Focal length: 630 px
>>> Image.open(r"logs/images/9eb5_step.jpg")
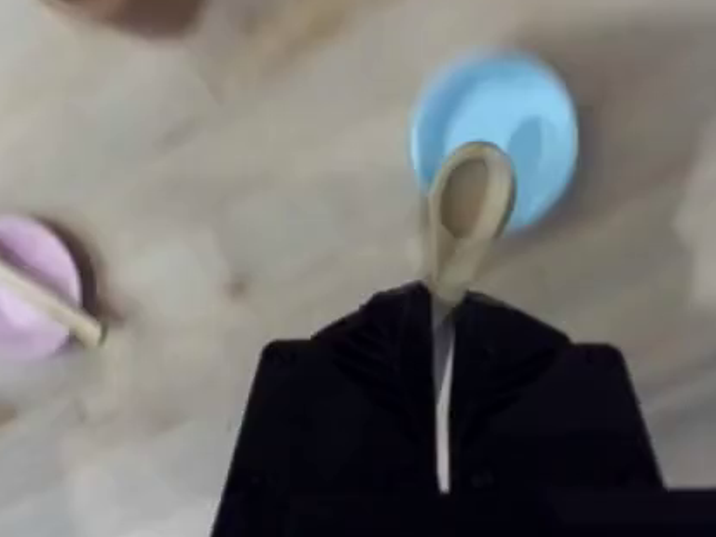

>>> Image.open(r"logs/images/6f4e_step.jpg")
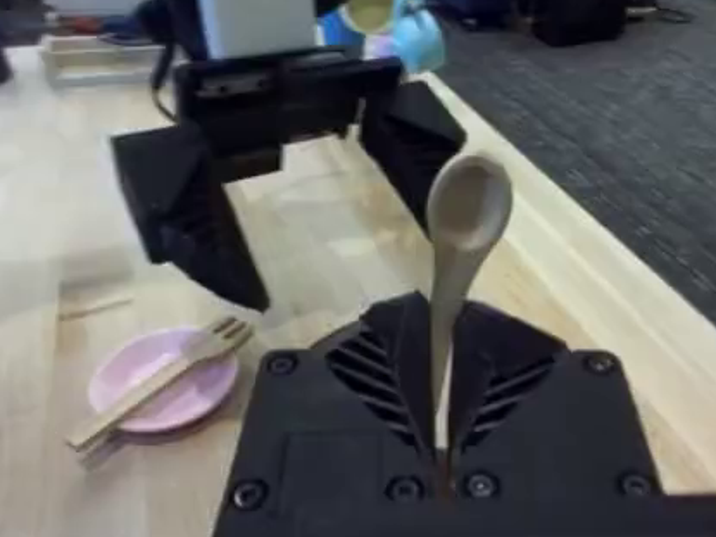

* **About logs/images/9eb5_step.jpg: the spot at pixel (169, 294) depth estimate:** 37 cm.
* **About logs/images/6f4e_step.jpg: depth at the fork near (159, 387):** 36 cm.
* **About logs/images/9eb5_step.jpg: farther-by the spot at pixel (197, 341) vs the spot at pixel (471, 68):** 8 cm.
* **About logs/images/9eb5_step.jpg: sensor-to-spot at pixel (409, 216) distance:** 32 cm.
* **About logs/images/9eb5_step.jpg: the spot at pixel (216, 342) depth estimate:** 36 cm.
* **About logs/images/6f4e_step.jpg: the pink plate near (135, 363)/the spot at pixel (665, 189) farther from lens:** The spot at pixel (665, 189).
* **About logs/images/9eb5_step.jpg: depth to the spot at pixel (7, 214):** 39 cm.
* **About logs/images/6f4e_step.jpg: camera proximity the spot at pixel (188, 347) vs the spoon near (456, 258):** The spoon near (456, 258).
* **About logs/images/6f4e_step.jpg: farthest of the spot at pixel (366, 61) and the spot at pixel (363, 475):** The spot at pixel (366, 61).
